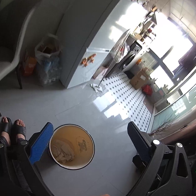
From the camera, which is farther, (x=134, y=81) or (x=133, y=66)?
(x=133, y=66)

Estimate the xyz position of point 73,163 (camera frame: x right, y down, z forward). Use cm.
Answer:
(-13.8, 39.7, 46.6)

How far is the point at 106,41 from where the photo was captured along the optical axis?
0.811 metres

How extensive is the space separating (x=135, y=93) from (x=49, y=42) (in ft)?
6.549

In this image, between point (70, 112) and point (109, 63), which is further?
point (109, 63)

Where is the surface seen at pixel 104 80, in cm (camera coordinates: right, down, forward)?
(11.8, -32.0, 168.4)

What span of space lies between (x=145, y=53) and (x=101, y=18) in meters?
2.312

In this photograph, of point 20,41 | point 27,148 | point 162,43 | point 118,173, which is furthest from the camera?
point 162,43

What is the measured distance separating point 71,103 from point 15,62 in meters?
0.730

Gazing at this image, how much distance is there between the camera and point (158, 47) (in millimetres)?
1990

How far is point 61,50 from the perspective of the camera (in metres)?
0.887

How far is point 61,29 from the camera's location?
2.520 ft

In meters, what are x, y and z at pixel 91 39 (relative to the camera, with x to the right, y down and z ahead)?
(-0.041, -0.473, 0.665)

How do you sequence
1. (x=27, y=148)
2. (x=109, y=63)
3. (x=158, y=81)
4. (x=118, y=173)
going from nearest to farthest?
(x=27, y=148) → (x=118, y=173) → (x=109, y=63) → (x=158, y=81)

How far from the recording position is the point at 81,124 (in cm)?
96.4

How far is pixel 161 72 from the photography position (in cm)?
222.3

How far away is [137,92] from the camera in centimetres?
219.8

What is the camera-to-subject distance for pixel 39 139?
0.073 meters

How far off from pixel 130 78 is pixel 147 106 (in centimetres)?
88.2

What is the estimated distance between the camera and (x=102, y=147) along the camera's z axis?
928 mm

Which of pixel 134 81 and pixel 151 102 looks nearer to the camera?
pixel 134 81

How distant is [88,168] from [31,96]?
902mm

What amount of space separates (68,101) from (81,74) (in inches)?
13.63
